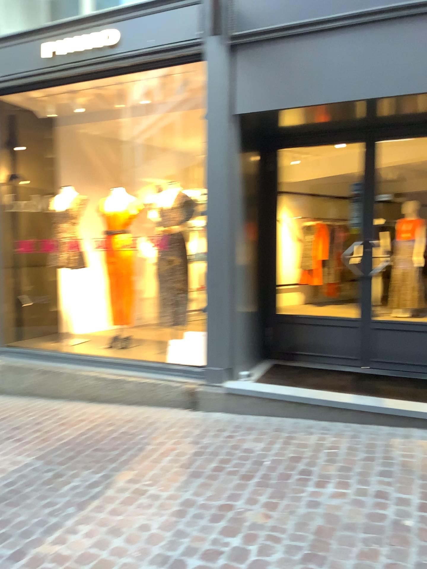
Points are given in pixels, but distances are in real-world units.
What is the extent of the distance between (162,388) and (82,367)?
1.03 meters

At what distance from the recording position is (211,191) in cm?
394

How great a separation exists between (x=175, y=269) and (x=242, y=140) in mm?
1430

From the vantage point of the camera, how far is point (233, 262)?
3980mm

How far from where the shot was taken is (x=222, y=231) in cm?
393

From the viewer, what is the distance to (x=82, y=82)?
4.59m

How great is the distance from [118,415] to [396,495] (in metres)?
2.35

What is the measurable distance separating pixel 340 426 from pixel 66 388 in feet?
8.74

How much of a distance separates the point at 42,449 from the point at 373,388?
256cm

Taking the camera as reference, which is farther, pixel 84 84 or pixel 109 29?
pixel 84 84

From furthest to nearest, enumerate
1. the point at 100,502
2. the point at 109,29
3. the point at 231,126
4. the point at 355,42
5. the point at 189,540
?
1. the point at 109,29
2. the point at 231,126
3. the point at 355,42
4. the point at 100,502
5. the point at 189,540

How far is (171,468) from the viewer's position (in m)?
2.95

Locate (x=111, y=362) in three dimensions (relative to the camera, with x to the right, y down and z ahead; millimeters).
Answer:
(-1019, 845, 4734)

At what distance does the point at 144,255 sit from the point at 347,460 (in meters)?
2.81

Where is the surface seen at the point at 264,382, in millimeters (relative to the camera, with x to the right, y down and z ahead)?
(435, 871, 3943)

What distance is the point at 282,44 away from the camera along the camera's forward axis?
145 inches

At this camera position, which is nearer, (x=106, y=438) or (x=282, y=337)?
(x=106, y=438)

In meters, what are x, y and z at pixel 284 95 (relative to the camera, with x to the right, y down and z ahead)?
(0.57, -1.43, 3.70)

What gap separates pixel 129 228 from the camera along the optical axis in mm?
4855

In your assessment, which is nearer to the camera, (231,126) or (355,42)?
(355,42)

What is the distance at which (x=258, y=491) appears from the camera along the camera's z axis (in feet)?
8.55

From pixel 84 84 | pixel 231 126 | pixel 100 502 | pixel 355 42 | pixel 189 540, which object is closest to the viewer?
pixel 189 540

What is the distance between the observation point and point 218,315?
4004 millimetres
